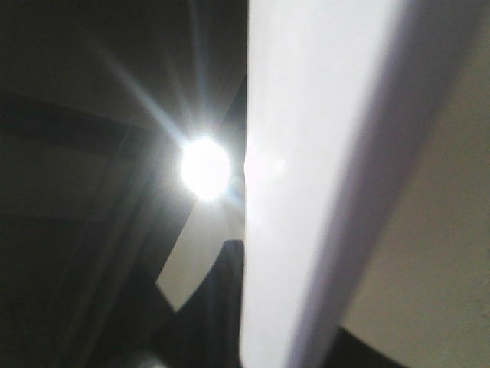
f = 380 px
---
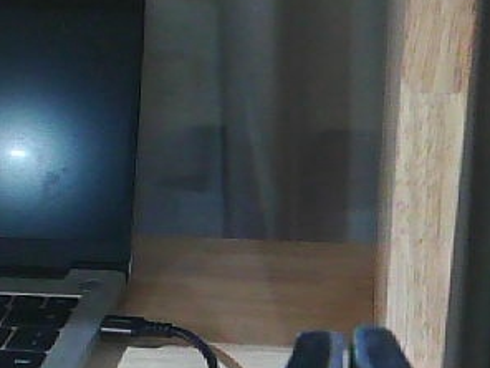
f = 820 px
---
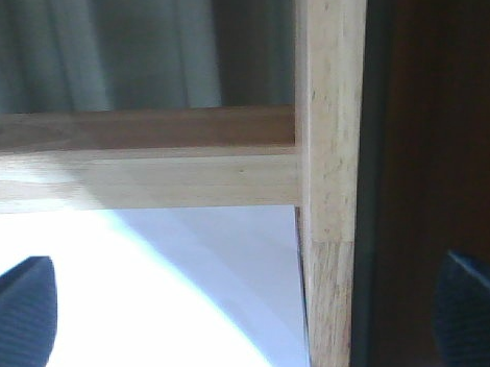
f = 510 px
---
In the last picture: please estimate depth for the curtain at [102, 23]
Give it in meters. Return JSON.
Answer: {"estimate_m": 0.609}
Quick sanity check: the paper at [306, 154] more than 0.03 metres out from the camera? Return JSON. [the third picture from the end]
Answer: {"estimate": true}
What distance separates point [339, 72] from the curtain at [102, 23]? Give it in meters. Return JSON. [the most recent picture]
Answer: {"estimate_m": 0.527}
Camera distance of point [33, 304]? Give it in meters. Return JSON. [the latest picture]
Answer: {"estimate_m": 0.098}
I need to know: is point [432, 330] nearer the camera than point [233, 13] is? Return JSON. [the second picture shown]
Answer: {"estimate": true}
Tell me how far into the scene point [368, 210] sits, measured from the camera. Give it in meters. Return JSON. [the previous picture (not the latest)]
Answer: {"estimate_m": 0.663}
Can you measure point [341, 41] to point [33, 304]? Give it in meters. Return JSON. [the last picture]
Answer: {"estimate_m": 0.100}
